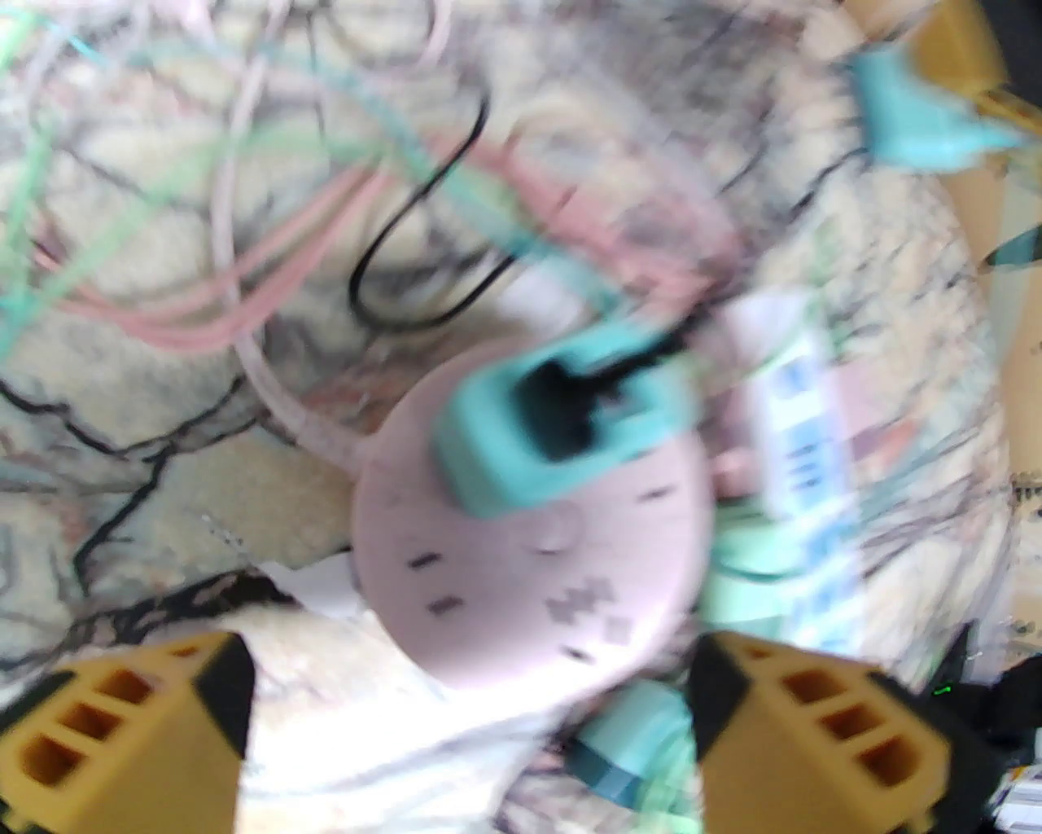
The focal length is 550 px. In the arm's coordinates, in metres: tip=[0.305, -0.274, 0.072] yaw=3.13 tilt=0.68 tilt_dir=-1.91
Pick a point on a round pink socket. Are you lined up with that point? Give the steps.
Round pink socket: at (489, 569)
Where the gripper would land if it went straight down: (408, 612)
Gap right in the picture ≈ 0.021 m
Gap up in the picture ≈ 0.010 m
Picture right, in the arm's axes = (cos(yaw), sin(yaw)) = (cos(3.13), sin(3.13)) = (-1.000, 0.012)
Picture up, in the arm's axes = (-sin(yaw), cos(yaw)) = (-0.012, -1.000)
Move = gap right × picture right + gap up × picture up = 0.021 × (-1.000, 0.012) + 0.010 × (-0.012, -1.000) = (-0.021, -0.010) m
New position = tip + move = (0.305, -0.274) + (-0.021, -0.010) = (0.284, -0.284) m
Distance to move = √((-0.021)² + (-0.010)²) = 0.023 m
Lined up (within 0.02 m)? 0.023 ≥ 0.02, so no
